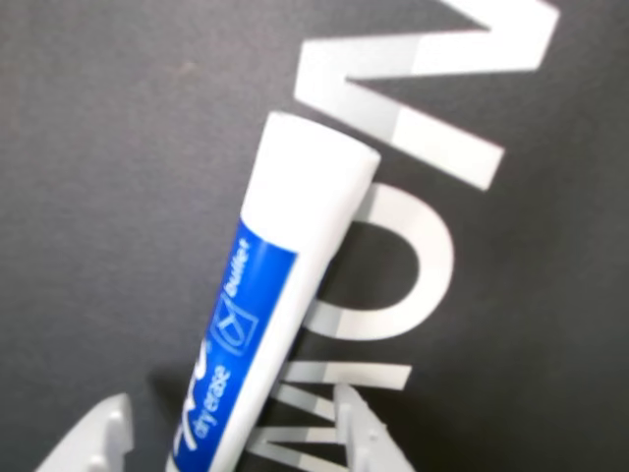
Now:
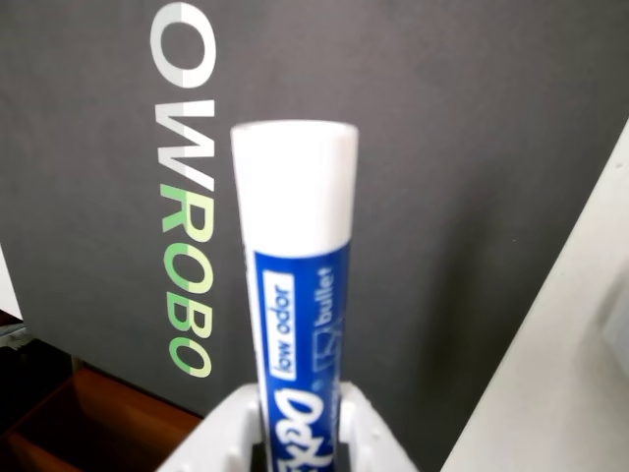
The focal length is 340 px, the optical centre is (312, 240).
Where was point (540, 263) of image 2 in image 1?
out of view
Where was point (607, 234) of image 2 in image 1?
out of view
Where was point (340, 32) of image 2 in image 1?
out of view
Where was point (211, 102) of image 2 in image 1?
[395, 367]
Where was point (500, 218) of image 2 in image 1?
out of view
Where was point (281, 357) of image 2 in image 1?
moved
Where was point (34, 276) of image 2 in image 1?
out of view
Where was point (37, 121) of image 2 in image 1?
out of view
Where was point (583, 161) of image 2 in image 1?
out of view
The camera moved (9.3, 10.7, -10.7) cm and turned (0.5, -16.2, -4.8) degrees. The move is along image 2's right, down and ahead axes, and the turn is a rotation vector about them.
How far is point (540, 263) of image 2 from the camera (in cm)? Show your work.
Same point in image 1: out of view, so can't triangulate
Depth by eye ~ 15.8 cm
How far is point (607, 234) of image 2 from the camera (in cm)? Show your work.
Same point in image 1: out of view, so can't triangulate
Depth by eye ~ 14.4 cm
